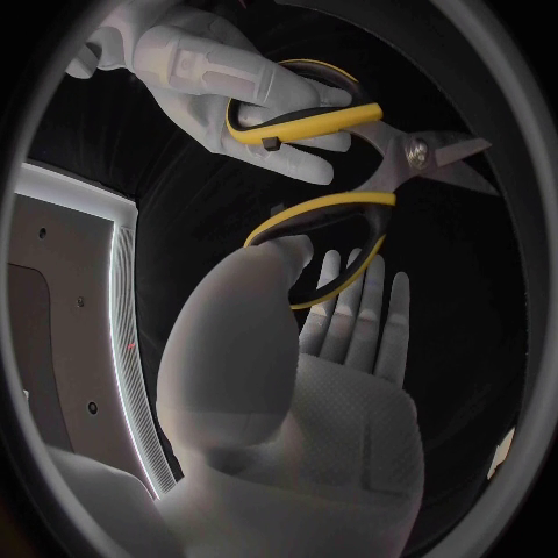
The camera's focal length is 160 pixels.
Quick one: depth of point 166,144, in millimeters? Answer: 808 millimeters
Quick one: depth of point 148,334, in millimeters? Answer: 781 millimeters
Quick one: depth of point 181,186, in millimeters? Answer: 693 millimeters
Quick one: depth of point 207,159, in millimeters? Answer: 615 millimeters
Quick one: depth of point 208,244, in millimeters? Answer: 558 millimeters
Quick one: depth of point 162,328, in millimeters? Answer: 696 millimeters
